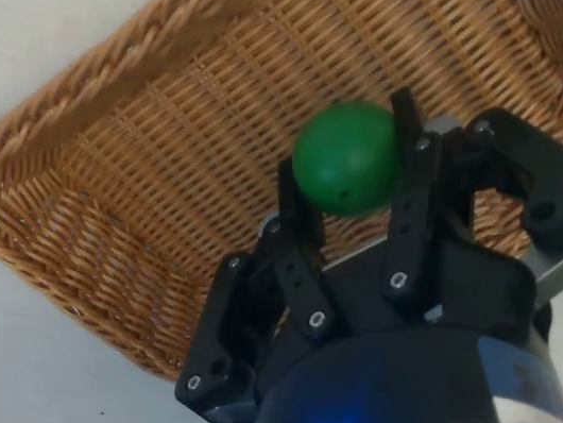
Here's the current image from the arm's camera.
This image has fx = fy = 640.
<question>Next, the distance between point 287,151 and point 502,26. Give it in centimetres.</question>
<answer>I get 11.7 cm.</answer>
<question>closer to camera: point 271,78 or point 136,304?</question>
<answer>That would be point 271,78.</answer>
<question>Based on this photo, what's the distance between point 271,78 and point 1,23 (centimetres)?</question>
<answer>Roughly 13.3 cm.</answer>
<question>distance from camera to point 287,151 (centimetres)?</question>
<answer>Somewhere near 33.8 cm.</answer>
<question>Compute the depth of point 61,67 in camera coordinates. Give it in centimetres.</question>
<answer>Maybe 33.2 cm.</answer>
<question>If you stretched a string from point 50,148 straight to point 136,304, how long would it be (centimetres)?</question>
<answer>Around 10.2 cm.</answer>
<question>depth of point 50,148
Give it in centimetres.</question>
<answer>Maybe 32.6 cm.</answer>
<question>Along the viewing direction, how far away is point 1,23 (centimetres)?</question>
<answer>About 31.9 cm.</answer>
